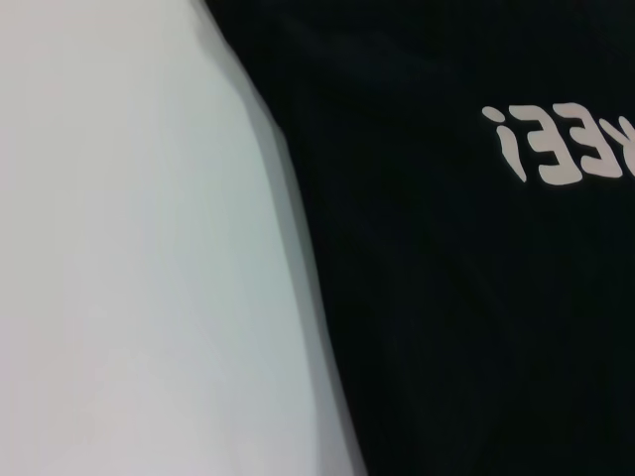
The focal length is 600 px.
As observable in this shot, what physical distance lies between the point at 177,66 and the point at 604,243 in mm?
231

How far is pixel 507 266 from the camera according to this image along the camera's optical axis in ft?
0.899

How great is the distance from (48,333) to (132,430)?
0.126 ft

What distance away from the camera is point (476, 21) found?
1.244 feet

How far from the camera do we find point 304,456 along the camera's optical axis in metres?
0.196

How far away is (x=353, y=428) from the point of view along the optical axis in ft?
0.685

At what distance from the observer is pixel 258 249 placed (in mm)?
228

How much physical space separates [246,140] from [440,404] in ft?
0.424

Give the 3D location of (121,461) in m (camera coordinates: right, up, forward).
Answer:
(-0.054, -0.063, 0.173)

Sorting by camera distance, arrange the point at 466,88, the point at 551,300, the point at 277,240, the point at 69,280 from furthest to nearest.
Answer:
the point at 466,88 > the point at 551,300 > the point at 277,240 > the point at 69,280

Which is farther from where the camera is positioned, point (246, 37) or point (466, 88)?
point (466, 88)

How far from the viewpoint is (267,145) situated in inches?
10.08

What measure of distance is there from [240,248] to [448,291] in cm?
8.8

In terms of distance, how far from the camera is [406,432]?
0.209 meters

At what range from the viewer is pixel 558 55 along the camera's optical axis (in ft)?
1.323

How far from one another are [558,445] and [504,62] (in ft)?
0.755

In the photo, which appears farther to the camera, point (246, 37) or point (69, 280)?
point (246, 37)

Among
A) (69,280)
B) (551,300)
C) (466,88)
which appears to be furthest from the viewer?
(466,88)

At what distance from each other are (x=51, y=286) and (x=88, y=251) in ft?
0.055

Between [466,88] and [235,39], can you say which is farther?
[466,88]

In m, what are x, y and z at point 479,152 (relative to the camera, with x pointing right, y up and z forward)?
(0.086, 0.046, 0.309)

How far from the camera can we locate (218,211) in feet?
0.751

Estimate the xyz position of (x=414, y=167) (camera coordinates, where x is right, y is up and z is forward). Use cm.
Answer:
(4.8, 3.5, 27.9)
